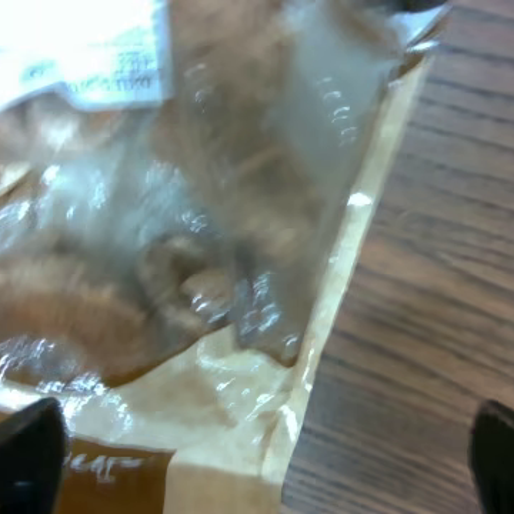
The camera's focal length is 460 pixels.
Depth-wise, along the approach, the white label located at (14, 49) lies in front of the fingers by seven centimetres.
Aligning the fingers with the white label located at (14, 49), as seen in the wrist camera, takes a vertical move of seven centimetres up.
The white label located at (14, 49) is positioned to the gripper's left.
